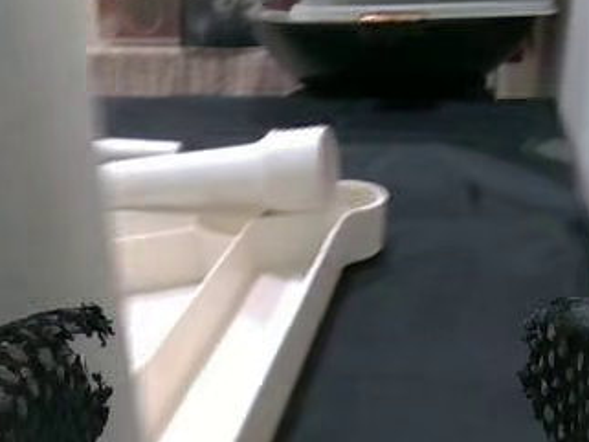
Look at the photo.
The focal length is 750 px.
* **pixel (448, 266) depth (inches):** 16.3
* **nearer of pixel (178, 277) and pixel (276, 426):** pixel (276, 426)
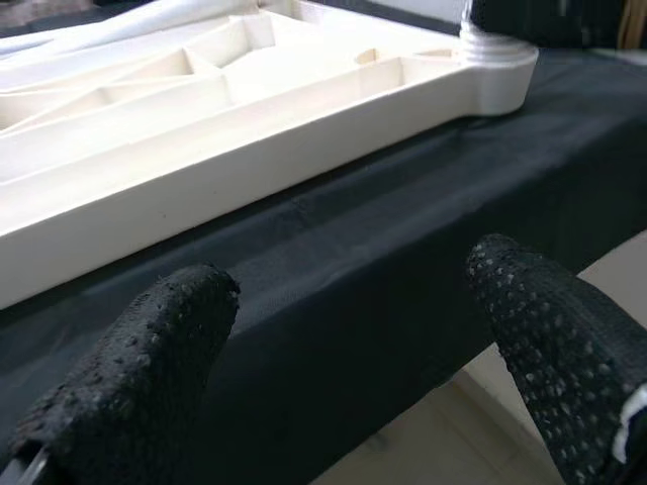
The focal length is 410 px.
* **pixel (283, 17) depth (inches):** 15.1
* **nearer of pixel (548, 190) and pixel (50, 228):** pixel (50, 228)
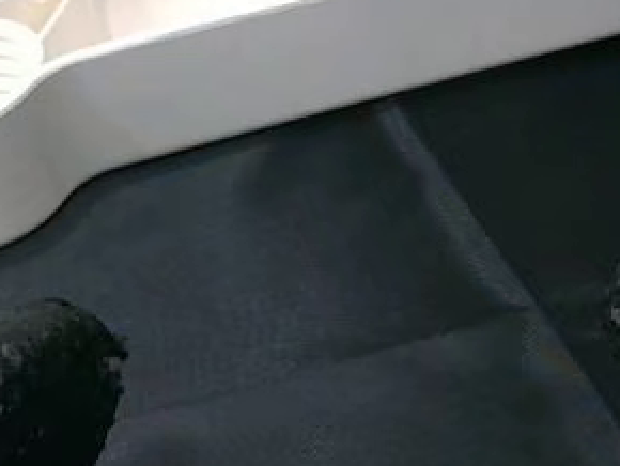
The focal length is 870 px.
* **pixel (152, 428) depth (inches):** 6.2
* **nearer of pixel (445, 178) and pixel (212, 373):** pixel (212, 373)
